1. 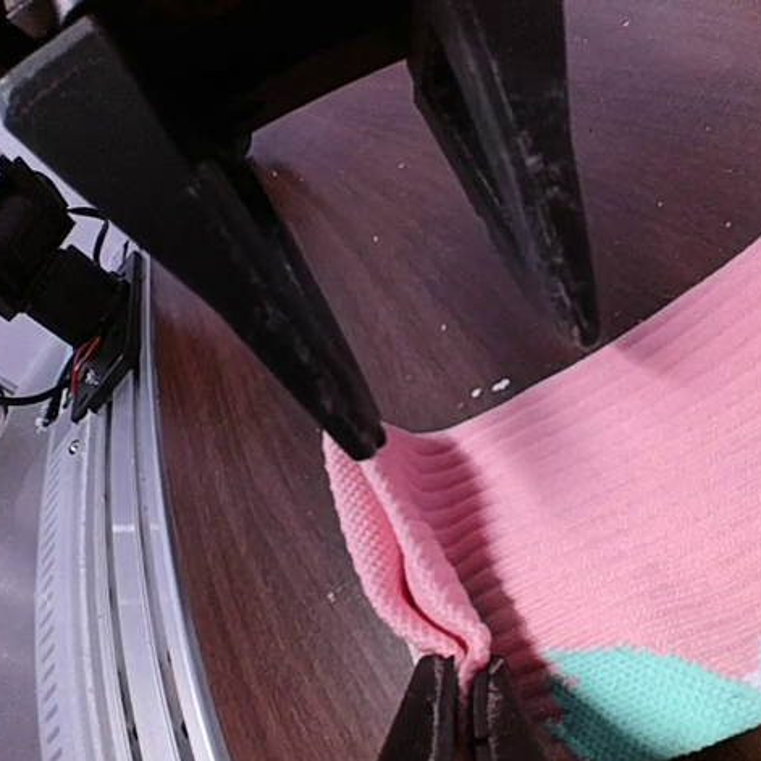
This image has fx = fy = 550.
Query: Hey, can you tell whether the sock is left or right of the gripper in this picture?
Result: right
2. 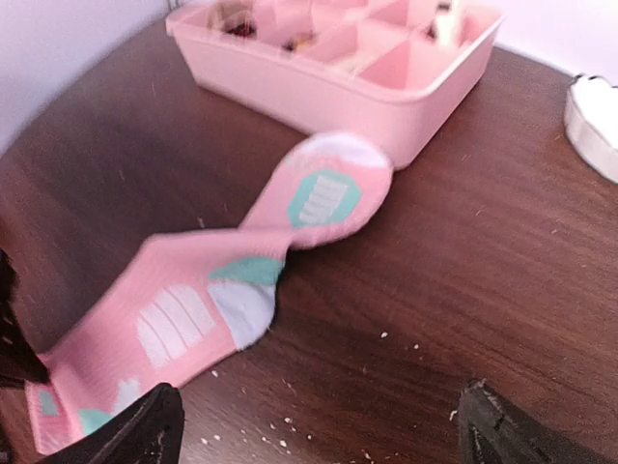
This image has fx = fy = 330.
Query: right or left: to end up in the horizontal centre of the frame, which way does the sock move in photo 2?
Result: right
